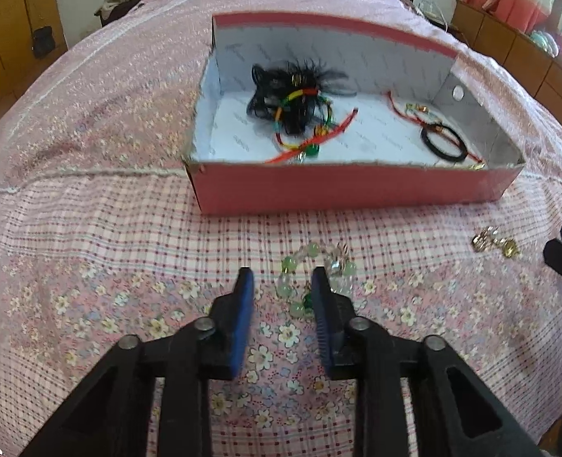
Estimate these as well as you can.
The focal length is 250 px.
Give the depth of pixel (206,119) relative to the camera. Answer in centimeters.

17.0

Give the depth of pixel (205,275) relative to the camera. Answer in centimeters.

13.6

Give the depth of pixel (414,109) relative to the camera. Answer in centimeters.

23.8

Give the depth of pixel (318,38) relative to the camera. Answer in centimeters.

19.2

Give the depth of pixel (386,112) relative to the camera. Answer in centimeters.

22.8

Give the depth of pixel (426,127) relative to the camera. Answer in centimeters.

21.3

